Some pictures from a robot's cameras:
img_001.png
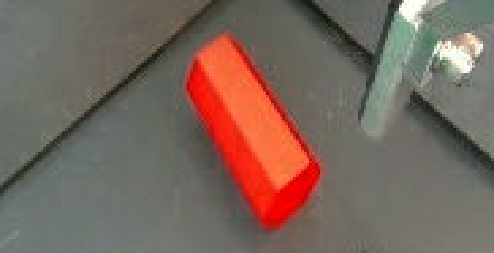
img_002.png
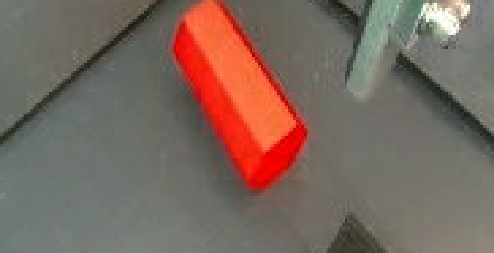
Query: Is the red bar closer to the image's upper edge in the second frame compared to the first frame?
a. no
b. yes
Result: b. yes
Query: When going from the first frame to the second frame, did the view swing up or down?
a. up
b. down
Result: b. down
